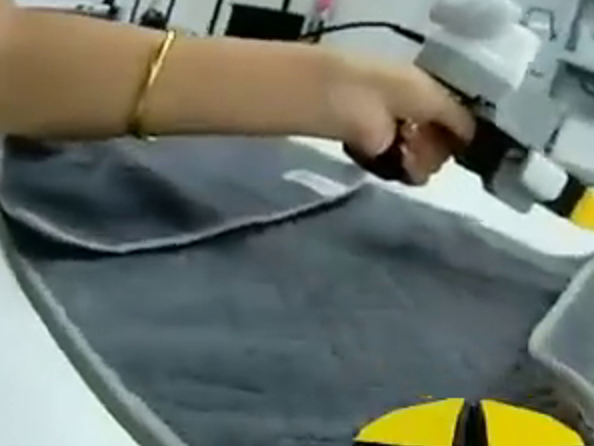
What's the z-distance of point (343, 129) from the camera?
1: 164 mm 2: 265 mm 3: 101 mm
2

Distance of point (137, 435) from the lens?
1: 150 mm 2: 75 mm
1

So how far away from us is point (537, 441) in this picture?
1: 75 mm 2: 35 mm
1

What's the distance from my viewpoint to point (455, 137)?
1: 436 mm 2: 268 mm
2

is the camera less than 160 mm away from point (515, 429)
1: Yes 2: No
1

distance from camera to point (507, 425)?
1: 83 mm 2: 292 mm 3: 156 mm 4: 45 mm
1

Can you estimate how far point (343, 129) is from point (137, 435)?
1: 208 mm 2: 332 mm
1

